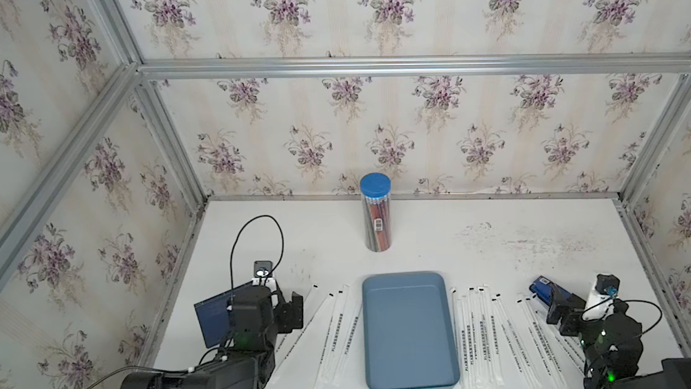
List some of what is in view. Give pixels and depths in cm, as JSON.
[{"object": "pencil tube with blue lid", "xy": [376, 188], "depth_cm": 97.8}]
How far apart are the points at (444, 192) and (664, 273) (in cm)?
60.0
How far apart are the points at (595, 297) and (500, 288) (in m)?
0.281
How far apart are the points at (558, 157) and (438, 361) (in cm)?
63.6
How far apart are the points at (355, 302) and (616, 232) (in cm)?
70.2
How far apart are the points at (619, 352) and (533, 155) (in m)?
0.634
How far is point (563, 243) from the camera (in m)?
1.138
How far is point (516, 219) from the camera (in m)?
1.212
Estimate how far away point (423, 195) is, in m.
1.279
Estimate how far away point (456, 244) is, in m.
1.140
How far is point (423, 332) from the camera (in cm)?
97.1
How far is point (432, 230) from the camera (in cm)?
115.9
